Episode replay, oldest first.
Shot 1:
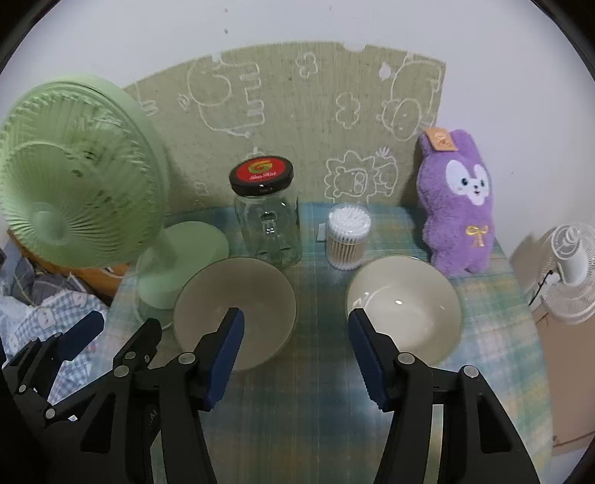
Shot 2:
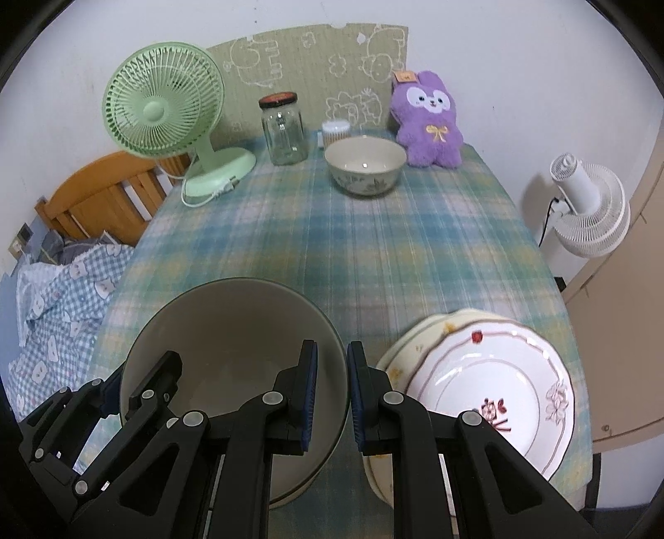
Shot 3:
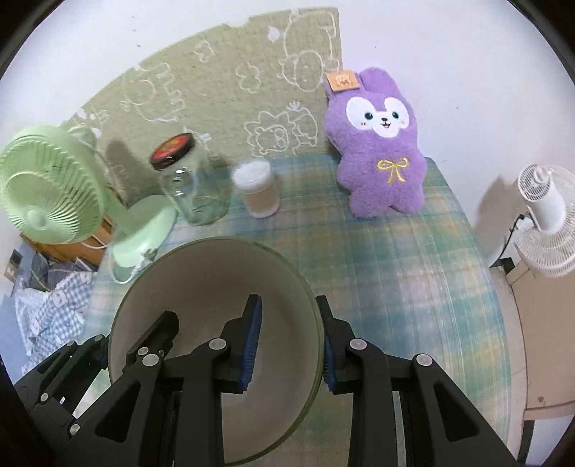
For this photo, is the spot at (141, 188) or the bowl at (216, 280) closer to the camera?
Going with the bowl at (216, 280).
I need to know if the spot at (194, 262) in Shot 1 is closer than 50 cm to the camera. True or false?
true
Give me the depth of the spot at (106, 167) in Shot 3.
It's about 36.9 cm away.
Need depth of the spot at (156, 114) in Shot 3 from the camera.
29.4 cm.
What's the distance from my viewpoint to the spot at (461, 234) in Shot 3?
I'd estimate 24.9 cm.
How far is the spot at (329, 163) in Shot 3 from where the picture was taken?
Maybe 36.2 cm.
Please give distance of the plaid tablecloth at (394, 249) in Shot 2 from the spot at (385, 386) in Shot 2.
Around 25.5 cm.
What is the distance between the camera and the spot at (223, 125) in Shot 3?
The camera is 33.2 cm from the spot at (223, 125) in Shot 3.
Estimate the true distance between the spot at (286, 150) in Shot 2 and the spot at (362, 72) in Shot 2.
I'd say 24.4 cm.
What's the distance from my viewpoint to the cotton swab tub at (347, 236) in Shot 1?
I'd estimate 26.8 cm.
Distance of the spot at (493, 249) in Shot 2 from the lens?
Roughly 30.7 cm from the viewpoint.
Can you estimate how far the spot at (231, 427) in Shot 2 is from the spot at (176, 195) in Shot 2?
54.2 cm or so.
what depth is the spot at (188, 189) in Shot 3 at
Depth: 27.0 cm.
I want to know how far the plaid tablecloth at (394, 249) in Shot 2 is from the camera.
31.9 cm, roughly.
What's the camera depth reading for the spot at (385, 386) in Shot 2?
Looks like 8.6 cm.
